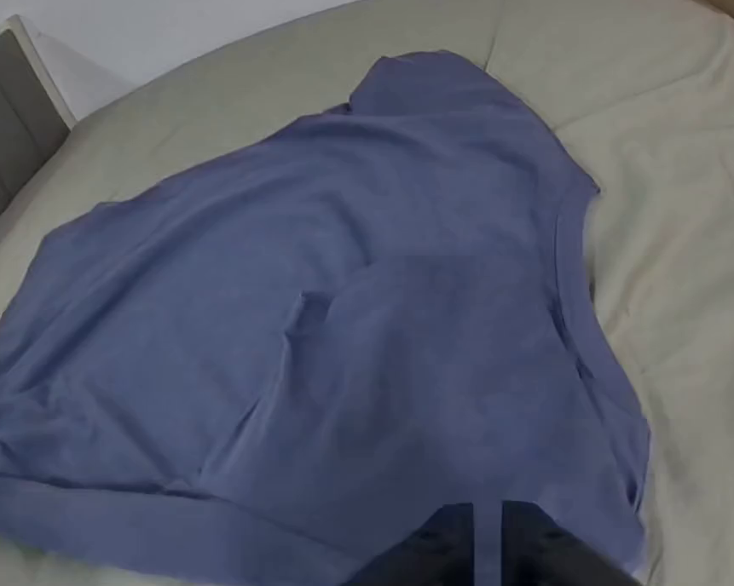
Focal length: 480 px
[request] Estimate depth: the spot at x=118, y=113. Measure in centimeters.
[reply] 99.4 centimetres
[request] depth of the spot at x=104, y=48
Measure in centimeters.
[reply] 108.2 centimetres
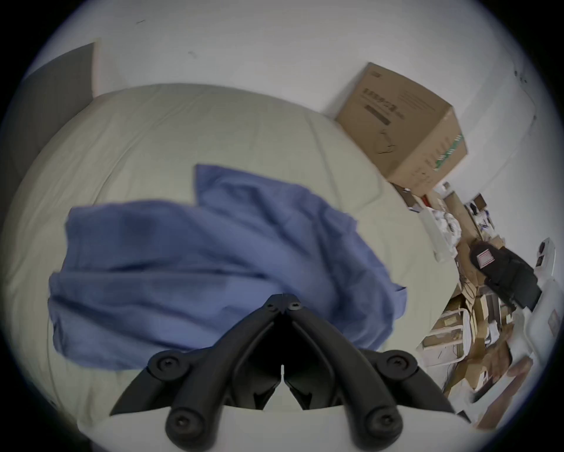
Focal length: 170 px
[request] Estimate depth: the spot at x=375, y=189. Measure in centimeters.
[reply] 52.0 centimetres
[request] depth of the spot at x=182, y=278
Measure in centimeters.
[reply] 16.4 centimetres
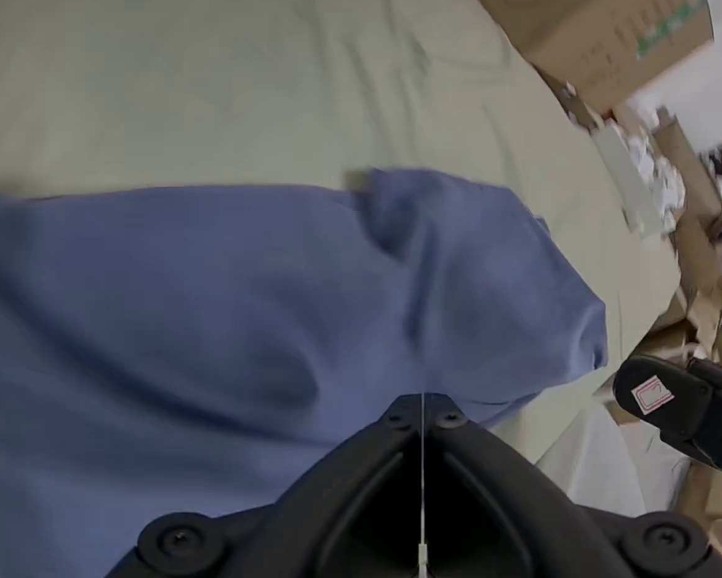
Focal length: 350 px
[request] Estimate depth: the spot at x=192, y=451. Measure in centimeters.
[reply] 13.3 centimetres
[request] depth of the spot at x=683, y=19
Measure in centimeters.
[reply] 42.2 centimetres
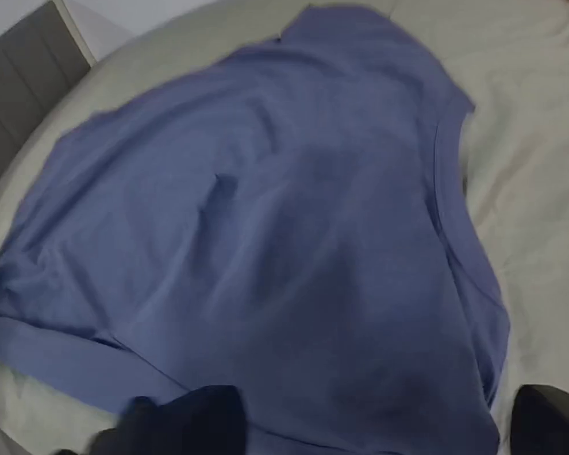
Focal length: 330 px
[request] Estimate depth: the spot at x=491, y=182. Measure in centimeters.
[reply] 18.7 centimetres
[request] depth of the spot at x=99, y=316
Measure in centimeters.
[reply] 26.7 centimetres
